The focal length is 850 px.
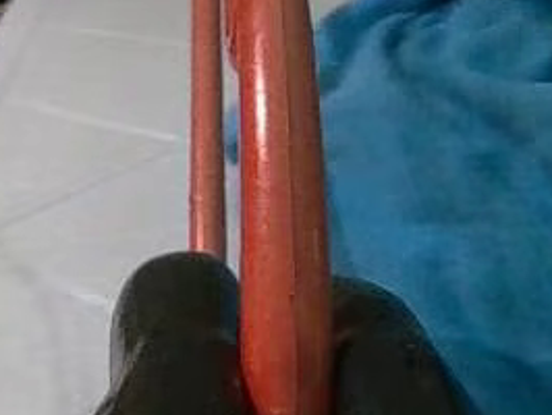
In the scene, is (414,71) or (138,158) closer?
(414,71)

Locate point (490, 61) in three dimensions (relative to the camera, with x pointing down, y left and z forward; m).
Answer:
(-0.035, -0.051, 0.209)

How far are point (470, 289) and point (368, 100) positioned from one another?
0.177 ft

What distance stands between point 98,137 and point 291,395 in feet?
1.11

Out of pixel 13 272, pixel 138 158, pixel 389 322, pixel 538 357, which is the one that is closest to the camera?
pixel 389 322

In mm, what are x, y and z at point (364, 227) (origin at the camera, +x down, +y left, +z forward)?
(5, -21, 204)

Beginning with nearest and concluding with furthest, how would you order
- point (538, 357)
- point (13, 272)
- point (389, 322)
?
point (389, 322)
point (538, 357)
point (13, 272)

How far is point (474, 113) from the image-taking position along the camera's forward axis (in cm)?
19.8

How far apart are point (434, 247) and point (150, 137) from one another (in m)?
0.22

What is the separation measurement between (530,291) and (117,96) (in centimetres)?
30.0

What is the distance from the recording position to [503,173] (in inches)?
7.47

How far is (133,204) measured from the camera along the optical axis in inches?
13.00

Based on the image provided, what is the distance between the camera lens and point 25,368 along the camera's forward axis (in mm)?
239

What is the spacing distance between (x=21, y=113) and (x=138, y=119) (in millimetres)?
65

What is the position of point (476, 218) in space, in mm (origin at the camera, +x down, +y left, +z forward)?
(3, -44, 189)

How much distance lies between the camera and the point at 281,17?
0.278 ft

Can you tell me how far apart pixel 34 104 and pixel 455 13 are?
0.27 meters

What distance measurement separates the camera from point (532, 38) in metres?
0.21

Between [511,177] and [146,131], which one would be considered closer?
[511,177]

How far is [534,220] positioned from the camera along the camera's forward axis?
18.5cm

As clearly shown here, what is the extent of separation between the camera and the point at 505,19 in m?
0.22

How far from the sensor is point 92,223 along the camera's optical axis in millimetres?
317

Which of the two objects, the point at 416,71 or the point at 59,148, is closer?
the point at 416,71
